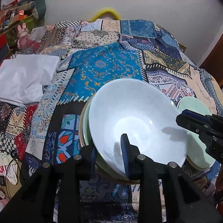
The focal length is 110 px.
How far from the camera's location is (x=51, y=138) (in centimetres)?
17.0

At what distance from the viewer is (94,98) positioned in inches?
4.72

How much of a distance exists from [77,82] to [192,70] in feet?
1.579

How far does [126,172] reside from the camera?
0.078 metres

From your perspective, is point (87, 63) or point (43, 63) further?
point (43, 63)

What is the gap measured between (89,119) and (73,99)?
0.367 ft

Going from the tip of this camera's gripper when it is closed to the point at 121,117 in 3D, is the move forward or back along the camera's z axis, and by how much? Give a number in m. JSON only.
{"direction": "forward", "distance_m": 0.024}

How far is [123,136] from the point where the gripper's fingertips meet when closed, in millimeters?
22

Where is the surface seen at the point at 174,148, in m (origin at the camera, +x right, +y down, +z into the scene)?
(0.093, 0.056, 0.130)

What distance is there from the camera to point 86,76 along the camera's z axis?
229 mm

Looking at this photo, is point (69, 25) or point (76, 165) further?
point (69, 25)

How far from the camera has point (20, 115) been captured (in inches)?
11.07

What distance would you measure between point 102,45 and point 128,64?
267 mm

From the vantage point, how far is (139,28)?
1.848 ft

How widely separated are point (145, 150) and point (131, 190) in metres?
0.078

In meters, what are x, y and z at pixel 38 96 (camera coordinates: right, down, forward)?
(-0.308, -0.063, 0.362)

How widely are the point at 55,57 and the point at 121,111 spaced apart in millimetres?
462

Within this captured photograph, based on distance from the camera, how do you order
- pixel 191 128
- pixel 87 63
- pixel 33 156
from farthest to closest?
pixel 87 63 → pixel 33 156 → pixel 191 128

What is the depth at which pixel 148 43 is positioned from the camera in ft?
1.342

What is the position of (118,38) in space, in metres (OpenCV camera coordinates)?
(0.037, -0.386, 0.460)

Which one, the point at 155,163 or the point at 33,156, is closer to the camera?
the point at 155,163

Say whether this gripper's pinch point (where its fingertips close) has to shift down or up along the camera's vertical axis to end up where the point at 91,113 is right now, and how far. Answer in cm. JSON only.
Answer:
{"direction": "up", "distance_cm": 3.2}

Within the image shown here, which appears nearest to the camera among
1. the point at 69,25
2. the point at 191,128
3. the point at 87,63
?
the point at 191,128

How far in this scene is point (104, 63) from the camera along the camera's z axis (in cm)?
26.8

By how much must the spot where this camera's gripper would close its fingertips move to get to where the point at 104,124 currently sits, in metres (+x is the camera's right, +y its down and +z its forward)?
(-0.007, -0.016, 0.007)

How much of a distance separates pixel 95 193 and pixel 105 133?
0.103m

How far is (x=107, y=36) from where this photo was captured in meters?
0.446
